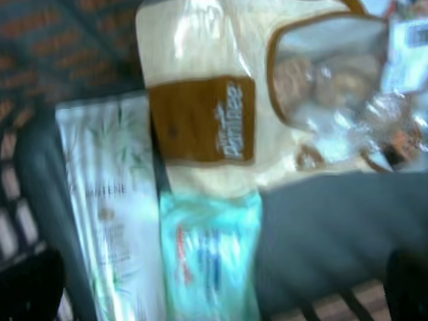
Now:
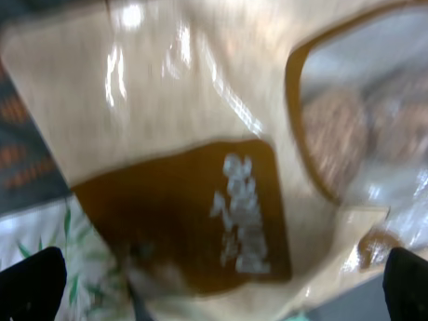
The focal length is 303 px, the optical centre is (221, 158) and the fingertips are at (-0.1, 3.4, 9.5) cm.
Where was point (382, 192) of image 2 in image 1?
[314, 122]
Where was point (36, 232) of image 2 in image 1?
[99, 120]
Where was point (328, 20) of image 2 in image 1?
[297, 17]
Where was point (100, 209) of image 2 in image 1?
[157, 106]
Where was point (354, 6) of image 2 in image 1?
[313, 10]
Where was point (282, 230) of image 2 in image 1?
[252, 134]
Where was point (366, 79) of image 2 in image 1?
[315, 54]
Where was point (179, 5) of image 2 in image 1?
out of view
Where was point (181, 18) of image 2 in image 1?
[220, 5]
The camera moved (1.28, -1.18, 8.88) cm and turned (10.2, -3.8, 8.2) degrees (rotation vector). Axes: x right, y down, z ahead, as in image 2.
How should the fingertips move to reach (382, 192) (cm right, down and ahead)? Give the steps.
Match in image 1: (314, 122)
Lens distortion: small
Corrected for the turn = (314, 122) rotated by (-10.2, 3.8, -8.2) degrees = (333, 161)
Disparity in x = 333 - 382 = -49 px
Pixels from centre = 333 - 221 = 112 px
Depth = (focal length * move right - pixels from centre * move ahead) / disparity = (303 * 1.28 - 112 * 8.88) / (-49) = (387.84 - 994.56) / (-49) = -606.72 / (-49) = 12.4 cm
Right of the camera = (x - centre x) * depth / focal length = (382 - 221) * 12.4 / 303 = 6.6 cm
Down from the camera = (y - centre y) * depth / focal length = (192 - 158) * 12.4 / 303 = 1.4 cm
Offset = (right, down, depth) - fingertips = (6.6, 1.4, 12.4) - (-0.1, 3.4, 9.5) = (6.7, -2.0, 2.9) cm
If I closed now, would that point be between the fingertips? no
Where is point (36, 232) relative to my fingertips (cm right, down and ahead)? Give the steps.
Match in image 1: (99, 120)
Lens distortion: small
Corrected for the turn = (99, 120) rotated by (-10.2, 3.8, -8.2) degrees = (122, 190)
Disparity in x = 122 - 36 = 86 px
Pixels from centre = 122 - 221 = -99 px
Depth = (focal length * move right - pixels from centre * move ahead) / disparity = (303 * 1.28 - (-99) * 8.88) / 86 = (387.84 - (-879.12)) / 86 = 1266.96 / 86 = 14.7 cm
Right of the camera = (x - centre x) * depth / focal length = (36 - 221) * 14.7 / 303 = -9.0 cm
Down from the camera = (y - centre y) * depth / focal length = (232 - 158) * 14.7 / 303 = 3.6 cm
Offset = (right, down, depth) - fingertips = (-9.0, 3.6, 14.7) - (-0.1, 3.4, 9.5) = (-8.9, 0.2, 5.2) cm
If I closed now, would that point be between the fingertips? no
